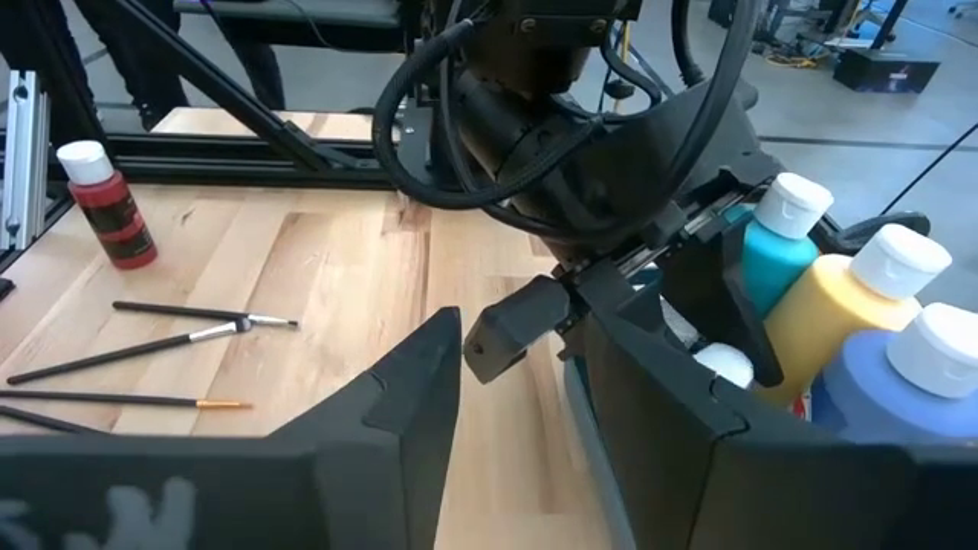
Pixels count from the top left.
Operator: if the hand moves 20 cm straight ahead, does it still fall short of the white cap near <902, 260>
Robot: No.
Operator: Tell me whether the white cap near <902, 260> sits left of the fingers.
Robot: No.
